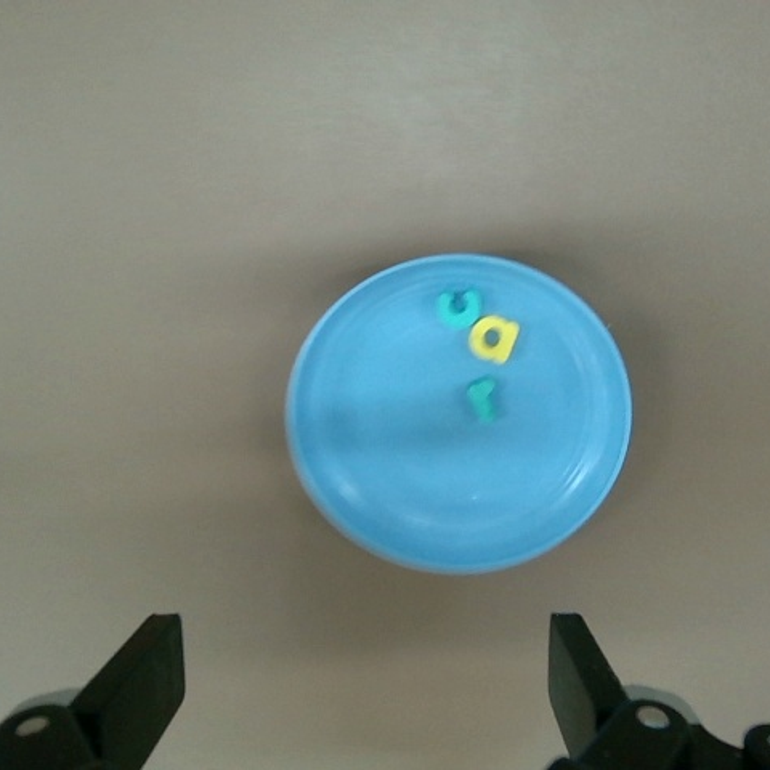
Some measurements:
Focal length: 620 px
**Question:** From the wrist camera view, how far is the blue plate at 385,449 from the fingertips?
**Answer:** approx 0.22 m

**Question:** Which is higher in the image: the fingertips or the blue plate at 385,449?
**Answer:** the blue plate at 385,449

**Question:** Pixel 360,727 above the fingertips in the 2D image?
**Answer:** no

